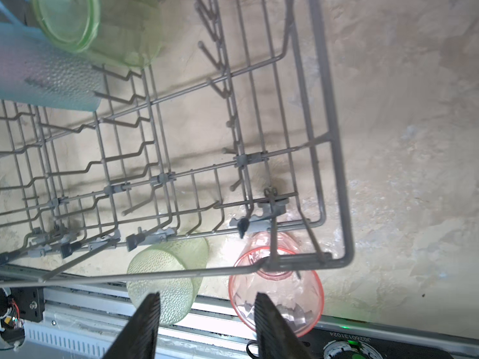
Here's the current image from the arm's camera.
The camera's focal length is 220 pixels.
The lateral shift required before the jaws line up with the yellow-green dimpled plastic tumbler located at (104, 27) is 0.082 meters left.
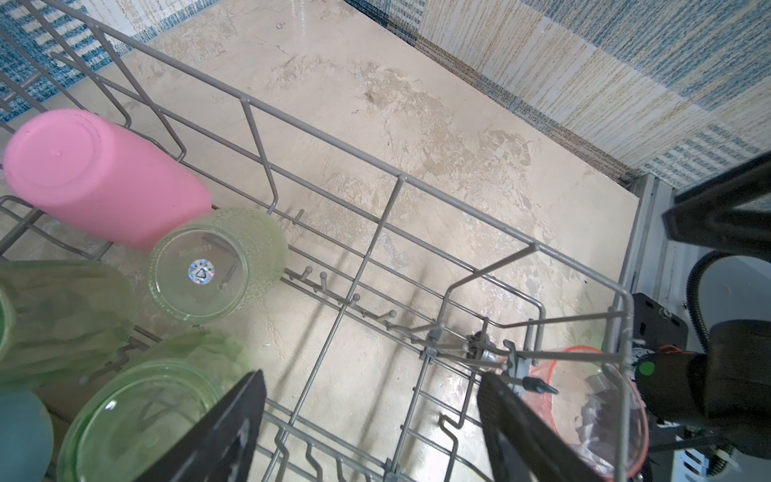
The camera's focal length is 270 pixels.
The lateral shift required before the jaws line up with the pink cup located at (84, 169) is 0.163 meters left.
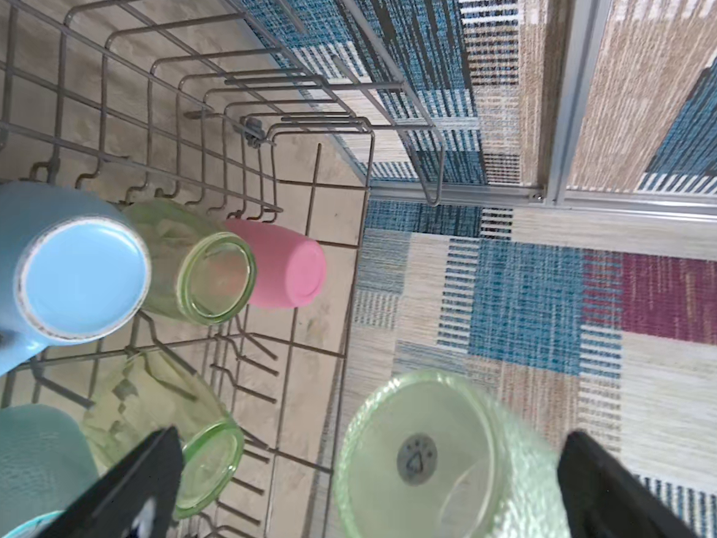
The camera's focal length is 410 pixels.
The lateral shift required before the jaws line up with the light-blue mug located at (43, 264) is 0.143 meters left.
